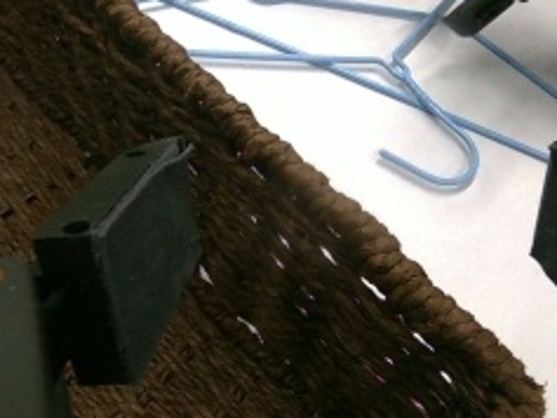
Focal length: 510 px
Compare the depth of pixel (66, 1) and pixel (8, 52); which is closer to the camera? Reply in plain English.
Pretty sure it's pixel (66, 1).
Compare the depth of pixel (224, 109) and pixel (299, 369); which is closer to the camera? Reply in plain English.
Pretty sure it's pixel (224, 109).
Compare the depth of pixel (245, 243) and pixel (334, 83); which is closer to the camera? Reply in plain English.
Pretty sure it's pixel (245, 243).
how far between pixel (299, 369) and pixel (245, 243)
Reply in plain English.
roughly 5.9 centimeters
